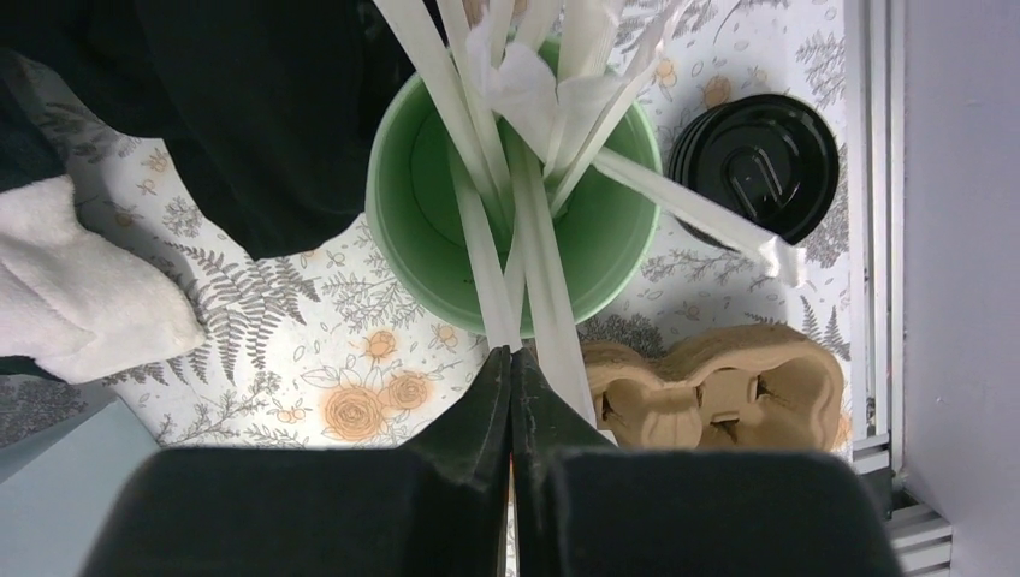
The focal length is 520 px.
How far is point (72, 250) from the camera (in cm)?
27.1
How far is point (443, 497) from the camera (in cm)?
4.0
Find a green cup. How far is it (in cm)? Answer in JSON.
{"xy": [606, 222], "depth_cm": 22.9}
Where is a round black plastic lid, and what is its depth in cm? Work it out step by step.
Pixel: (755, 155)
Opposite edges: (697, 119), (834, 193)
Size in pixels = √((834 − 697)² + (193 − 119)²) = 156 px
True size ≈ 9.1 cm
Depth = focal length × true size / size in pixels = 520 × 9.1 / 156 = 30.3 cm
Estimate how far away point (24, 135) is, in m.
0.239
